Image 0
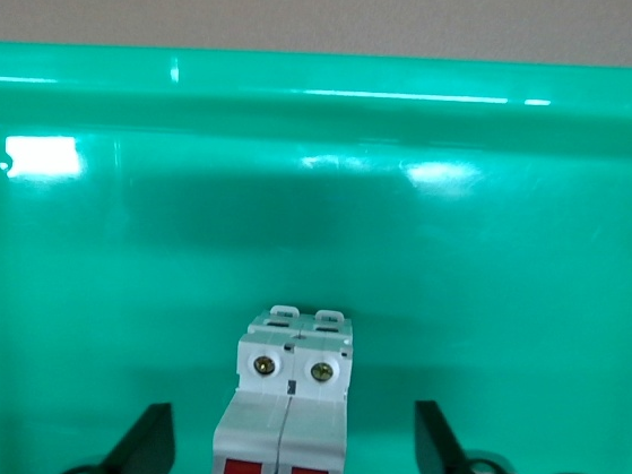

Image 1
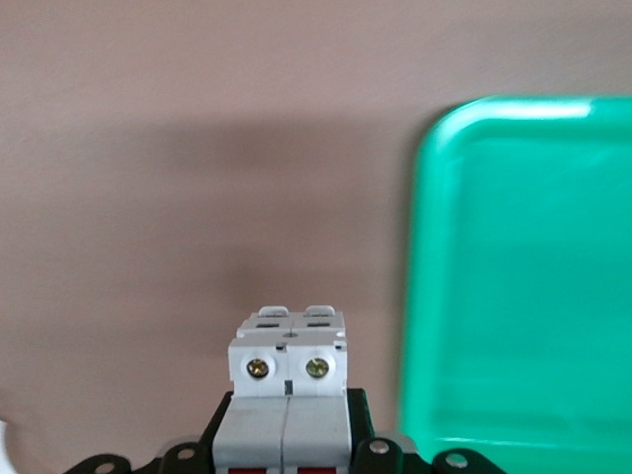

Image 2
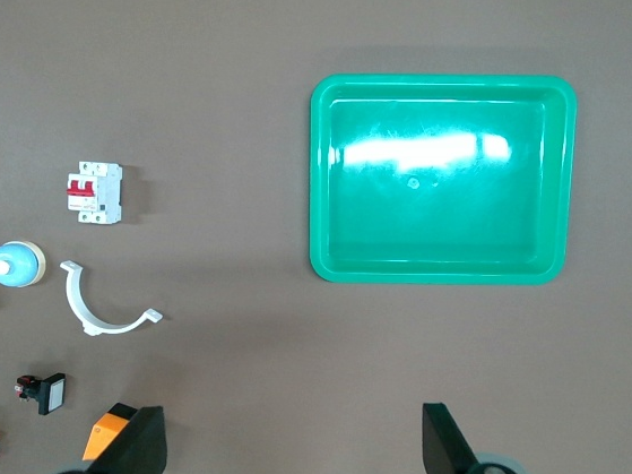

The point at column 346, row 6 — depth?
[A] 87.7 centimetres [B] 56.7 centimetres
B

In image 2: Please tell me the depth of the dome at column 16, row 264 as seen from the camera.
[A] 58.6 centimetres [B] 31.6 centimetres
A

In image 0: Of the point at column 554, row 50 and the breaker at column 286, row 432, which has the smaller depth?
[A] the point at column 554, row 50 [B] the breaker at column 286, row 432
B

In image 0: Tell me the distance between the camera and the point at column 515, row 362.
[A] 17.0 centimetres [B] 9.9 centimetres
A

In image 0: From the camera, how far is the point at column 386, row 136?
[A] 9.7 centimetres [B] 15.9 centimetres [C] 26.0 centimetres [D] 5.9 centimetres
B

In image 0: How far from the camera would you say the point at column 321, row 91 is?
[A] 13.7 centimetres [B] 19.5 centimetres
A

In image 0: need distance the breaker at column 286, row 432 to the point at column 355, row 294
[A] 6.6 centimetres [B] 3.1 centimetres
A

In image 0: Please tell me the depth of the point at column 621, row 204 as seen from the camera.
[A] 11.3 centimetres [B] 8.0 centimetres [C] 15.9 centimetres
C

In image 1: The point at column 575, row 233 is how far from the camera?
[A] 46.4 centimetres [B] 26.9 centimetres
B

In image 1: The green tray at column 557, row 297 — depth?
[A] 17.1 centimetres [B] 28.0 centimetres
B

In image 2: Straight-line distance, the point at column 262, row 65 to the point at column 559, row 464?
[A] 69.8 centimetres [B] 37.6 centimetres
A

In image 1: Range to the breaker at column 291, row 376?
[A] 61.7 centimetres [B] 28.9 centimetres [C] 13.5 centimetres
C

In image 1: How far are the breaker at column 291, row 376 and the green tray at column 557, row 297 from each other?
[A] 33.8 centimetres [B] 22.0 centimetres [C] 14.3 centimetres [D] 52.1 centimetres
B

